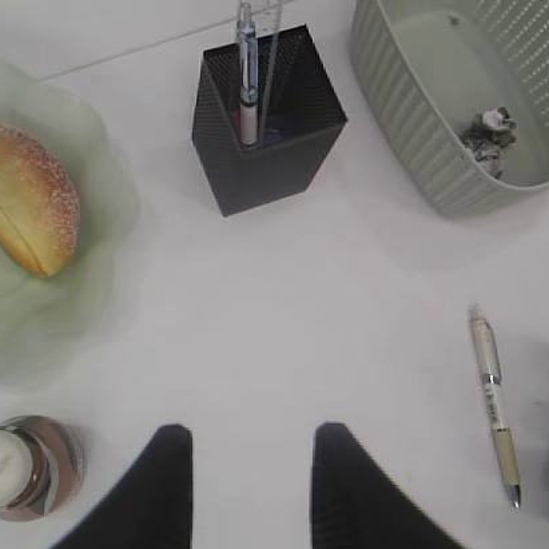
[INFO] forward end effector travel left to the basket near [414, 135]: 38.5cm
[INFO] gripper-frame in-plane end effector move to the basket: right: 12.0cm / up: 1.2cm
